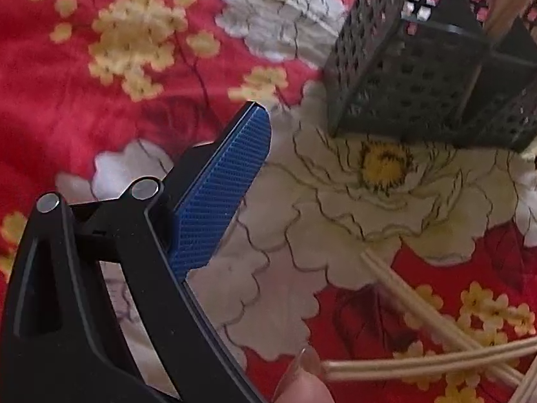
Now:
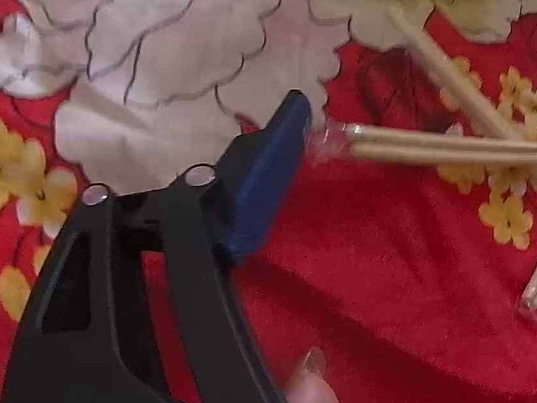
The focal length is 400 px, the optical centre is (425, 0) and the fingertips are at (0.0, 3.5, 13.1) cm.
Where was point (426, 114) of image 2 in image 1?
[391, 335]
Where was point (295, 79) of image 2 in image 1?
[285, 319]
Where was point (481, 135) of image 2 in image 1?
[439, 346]
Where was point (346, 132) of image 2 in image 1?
[322, 365]
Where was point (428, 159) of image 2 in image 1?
[390, 376]
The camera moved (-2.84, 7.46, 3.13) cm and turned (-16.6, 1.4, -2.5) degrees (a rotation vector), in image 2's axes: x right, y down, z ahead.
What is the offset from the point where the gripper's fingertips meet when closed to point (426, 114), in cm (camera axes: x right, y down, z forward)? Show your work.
In image 1: (391, 335)
Lens distortion: too large to triangulate
Estimated depth ≈ 16.1 cm
Right of the camera ≈ 0.0 cm
Down from the camera ≈ 4.8 cm
From the fingertips = (right, down, depth) − fingertips = (0.0, 4.8, 16.1) − (0.0, 3.5, 13.1) = (0.0, 1.3, 3.0) cm
Would the fingertips close on that exact spot? no
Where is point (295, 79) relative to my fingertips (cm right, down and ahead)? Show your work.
In image 1: (285, 319)
Lens distortion: too large to triangulate
Estimated depth ≈ 13.7 cm
Right of the camera ≈ -4.7 cm
Down from the camera ≈ 2.9 cm
From the fingertips = (right, down, depth) − fingertips = (-4.7, 2.9, 13.7) − (0.0, 3.5, 13.1) = (-4.7, -0.6, 0.6) cm
Would the fingertips close on that exact spot? maybe
